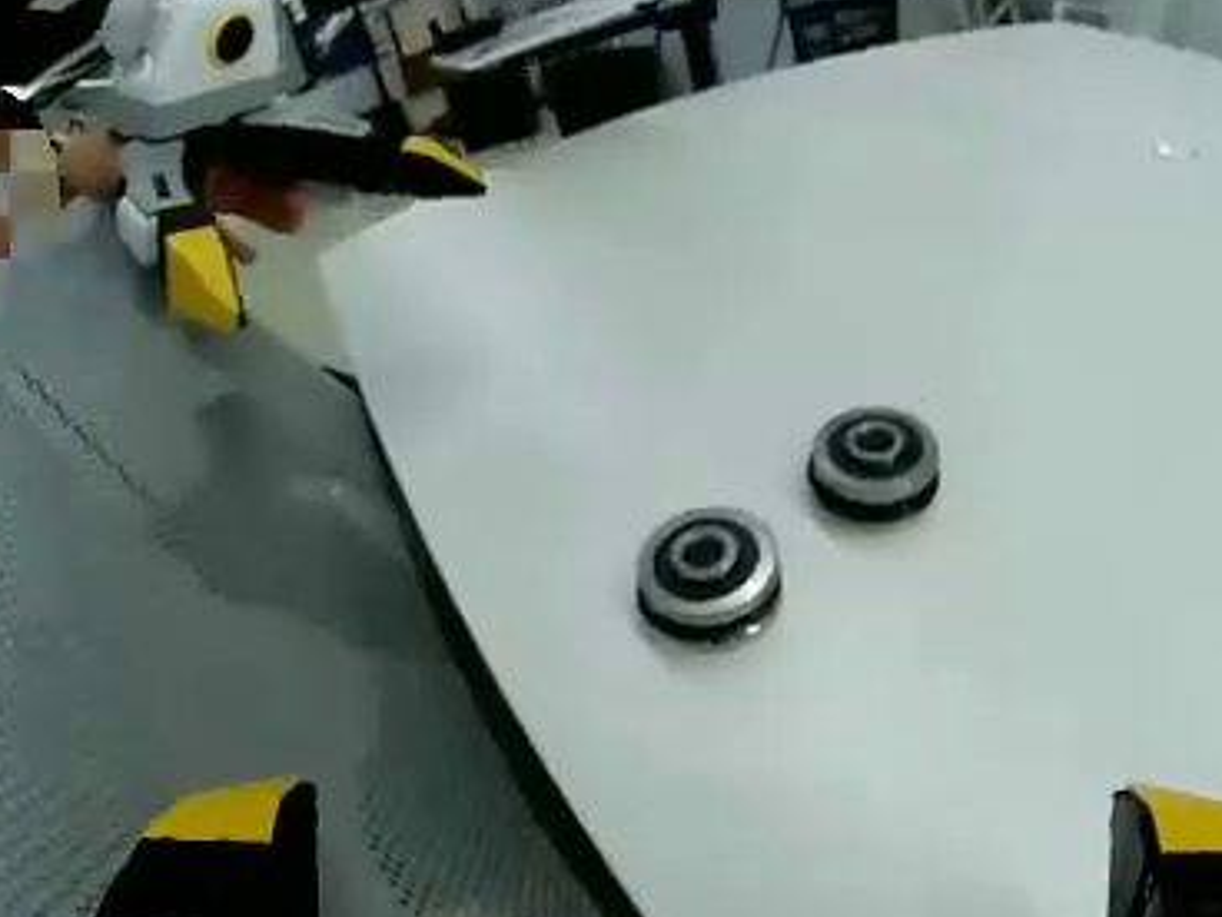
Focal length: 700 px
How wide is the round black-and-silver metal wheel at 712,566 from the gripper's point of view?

3.8 cm

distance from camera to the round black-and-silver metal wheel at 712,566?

18.8 cm

